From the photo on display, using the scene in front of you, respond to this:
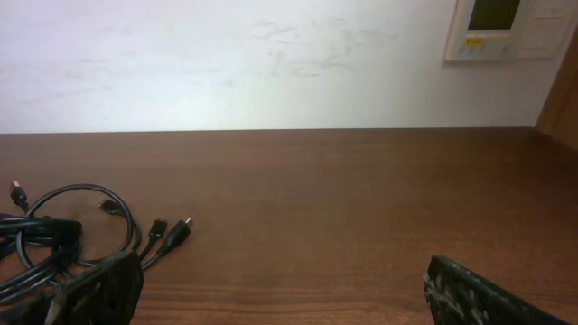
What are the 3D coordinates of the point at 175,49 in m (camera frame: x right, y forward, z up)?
(-0.207, 0.545, 0.210)

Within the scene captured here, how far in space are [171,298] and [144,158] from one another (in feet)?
1.022

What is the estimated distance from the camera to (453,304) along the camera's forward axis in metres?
0.080

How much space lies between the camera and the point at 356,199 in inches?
16.13

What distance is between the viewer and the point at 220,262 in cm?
31.4

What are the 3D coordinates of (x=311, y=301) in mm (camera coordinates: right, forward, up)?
(23, 273, -131)

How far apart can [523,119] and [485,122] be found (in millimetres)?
84

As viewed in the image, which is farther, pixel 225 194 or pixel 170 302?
pixel 225 194

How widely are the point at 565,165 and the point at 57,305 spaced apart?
0.679m

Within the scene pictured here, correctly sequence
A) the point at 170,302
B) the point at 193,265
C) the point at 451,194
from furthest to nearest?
the point at 451,194
the point at 193,265
the point at 170,302

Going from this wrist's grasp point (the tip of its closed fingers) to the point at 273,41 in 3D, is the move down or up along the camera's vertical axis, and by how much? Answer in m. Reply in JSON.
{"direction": "up", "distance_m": 0.257}

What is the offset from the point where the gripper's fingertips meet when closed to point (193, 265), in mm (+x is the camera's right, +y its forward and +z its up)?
(-98, 216, -76)

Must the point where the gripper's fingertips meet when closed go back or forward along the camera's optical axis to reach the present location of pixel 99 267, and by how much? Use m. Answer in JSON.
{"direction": "back", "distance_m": 0.018}

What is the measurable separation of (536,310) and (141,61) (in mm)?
632

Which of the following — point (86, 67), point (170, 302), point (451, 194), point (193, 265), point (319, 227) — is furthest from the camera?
point (86, 67)

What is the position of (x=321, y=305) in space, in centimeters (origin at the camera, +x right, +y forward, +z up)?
(3.2, 27.0, -13.3)

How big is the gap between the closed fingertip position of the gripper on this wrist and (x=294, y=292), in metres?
0.208

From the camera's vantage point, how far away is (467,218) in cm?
37.3

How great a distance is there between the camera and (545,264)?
0.310m

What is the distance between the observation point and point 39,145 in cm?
56.4

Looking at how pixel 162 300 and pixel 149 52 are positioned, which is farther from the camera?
pixel 149 52

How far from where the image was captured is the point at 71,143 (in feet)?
1.875

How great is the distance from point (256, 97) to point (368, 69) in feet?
0.749

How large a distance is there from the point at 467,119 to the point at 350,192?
0.387m

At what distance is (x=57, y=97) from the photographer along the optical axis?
0.581 m

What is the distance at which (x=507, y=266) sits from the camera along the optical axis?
306 mm

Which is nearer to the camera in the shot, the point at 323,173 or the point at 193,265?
the point at 193,265
